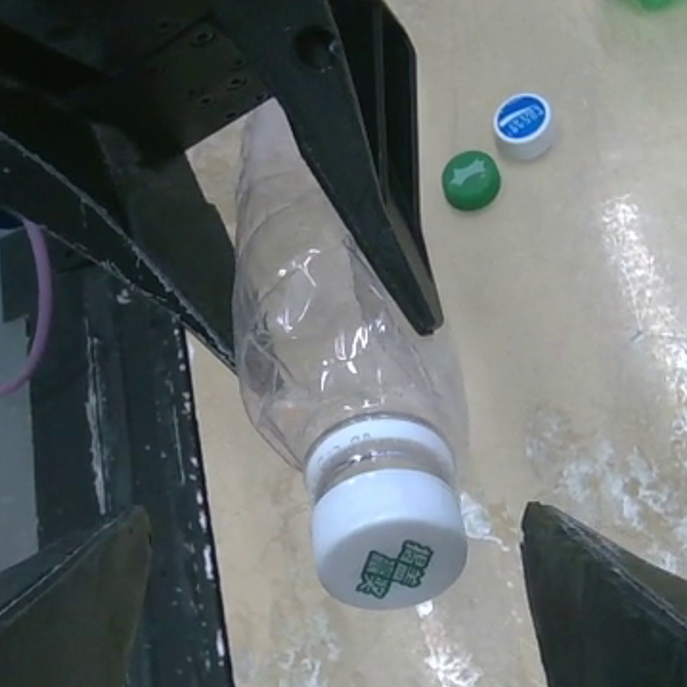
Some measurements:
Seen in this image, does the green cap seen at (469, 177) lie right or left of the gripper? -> right
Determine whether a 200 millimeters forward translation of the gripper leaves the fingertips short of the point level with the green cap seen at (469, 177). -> yes
